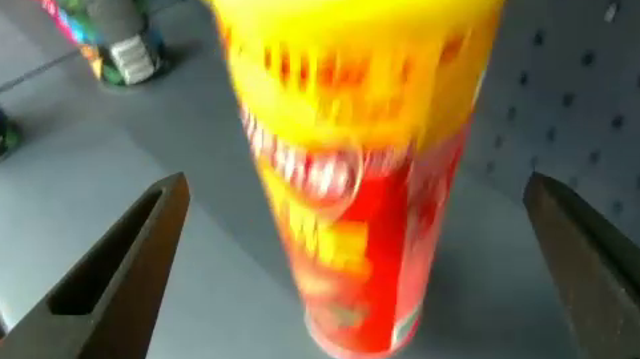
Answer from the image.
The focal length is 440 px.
Comparing how far the spot at pixel [386, 343] and the spot at pixel [370, 257] are from the camera, the farther is the spot at pixel [386, 343].
The distance between the lens and the spot at pixel [588, 27] is 0.214 meters.
The z-distance from the camera to the spot at pixel [450, 261] is 0.272 meters.
The estimated depth of the spot at pixel [338, 322] from the camera is 0.187 meters.
The range from the camera to the spot at pixel [635, 267] is 0.087 meters.
